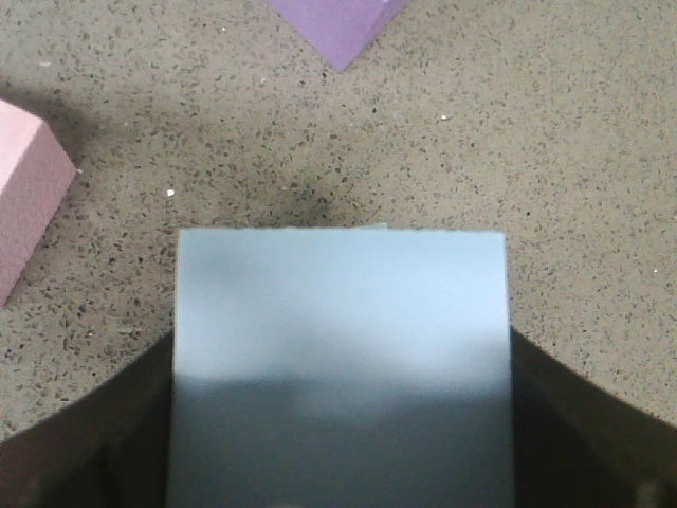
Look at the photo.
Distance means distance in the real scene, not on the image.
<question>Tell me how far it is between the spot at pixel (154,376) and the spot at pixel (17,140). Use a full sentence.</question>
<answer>distance from the spot at pixel (154,376) to the spot at pixel (17,140) is roughly 100 mm</answer>
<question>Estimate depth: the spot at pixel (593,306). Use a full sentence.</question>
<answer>The camera depth at the spot at pixel (593,306) is 274 mm.</answer>
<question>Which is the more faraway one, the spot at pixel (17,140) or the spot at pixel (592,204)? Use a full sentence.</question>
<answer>Comparing how far the spot at pixel (17,140) and the spot at pixel (592,204) are from the camera, the farther is the spot at pixel (592,204).</answer>
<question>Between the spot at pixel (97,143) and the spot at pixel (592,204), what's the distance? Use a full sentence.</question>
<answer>Taking depth into account, the spot at pixel (97,143) and the spot at pixel (592,204) are 248 mm apart.</answer>
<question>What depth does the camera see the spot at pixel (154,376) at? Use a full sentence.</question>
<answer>The spot at pixel (154,376) sits 89 mm from the camera.</answer>
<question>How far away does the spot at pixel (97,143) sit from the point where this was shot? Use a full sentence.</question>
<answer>The z-distance from the camera to the spot at pixel (97,143) is 214 mm.</answer>
